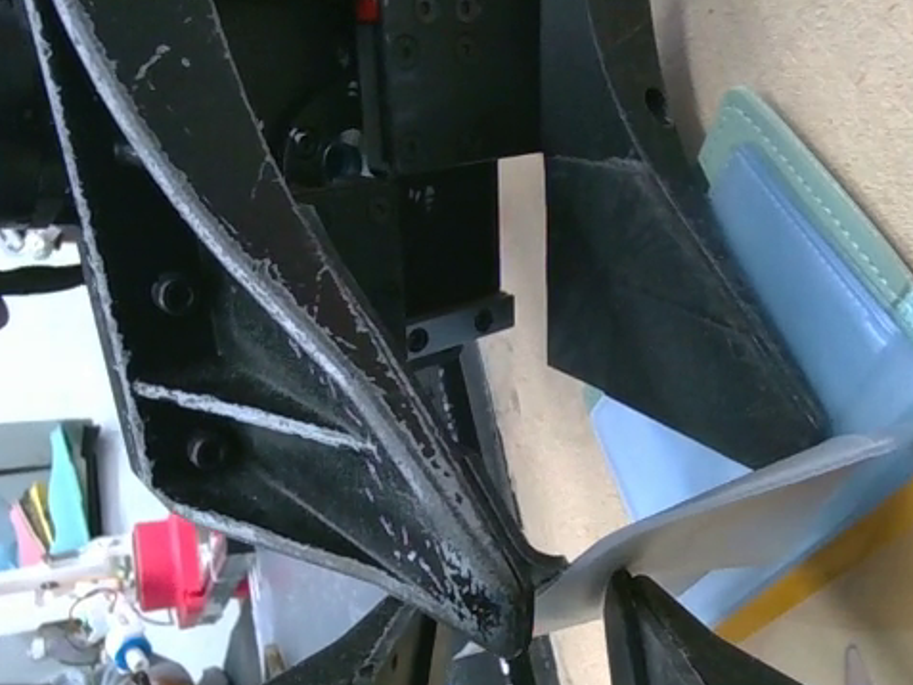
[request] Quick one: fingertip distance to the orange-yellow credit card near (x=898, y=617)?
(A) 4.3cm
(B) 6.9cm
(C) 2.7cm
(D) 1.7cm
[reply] B
